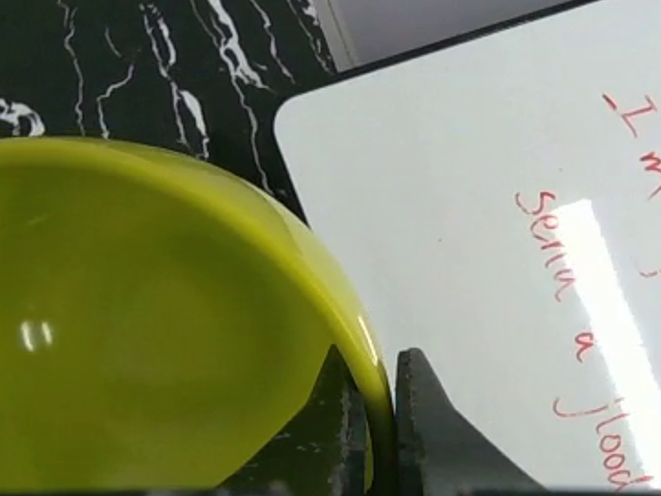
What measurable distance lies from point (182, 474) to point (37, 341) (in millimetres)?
46

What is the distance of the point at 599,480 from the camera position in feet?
1.490

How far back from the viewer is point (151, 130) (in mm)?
393

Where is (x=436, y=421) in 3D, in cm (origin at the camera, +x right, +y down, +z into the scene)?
(1.5, 2.5, 10.1)

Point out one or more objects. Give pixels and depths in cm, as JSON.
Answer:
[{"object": "yellow-green bowl", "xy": [75, 319], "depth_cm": 17.2}, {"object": "whiteboard", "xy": [533, 248], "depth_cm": 45.3}]

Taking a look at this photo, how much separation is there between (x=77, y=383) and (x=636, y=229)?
0.399 metres

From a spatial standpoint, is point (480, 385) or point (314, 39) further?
point (314, 39)

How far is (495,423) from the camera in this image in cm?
44.3

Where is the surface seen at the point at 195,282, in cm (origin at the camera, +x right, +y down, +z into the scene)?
(-3.1, 0.8, 17.0)

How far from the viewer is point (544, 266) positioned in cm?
45.4

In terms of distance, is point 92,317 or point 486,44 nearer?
point 92,317

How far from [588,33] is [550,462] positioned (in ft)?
0.930

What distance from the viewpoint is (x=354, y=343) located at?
11.8cm

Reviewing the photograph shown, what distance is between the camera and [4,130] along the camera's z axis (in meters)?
0.333

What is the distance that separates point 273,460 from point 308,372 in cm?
7.5

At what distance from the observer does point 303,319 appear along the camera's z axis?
16.2cm

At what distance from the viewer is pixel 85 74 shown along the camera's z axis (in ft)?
1.223

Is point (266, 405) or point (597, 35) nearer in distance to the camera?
point (266, 405)
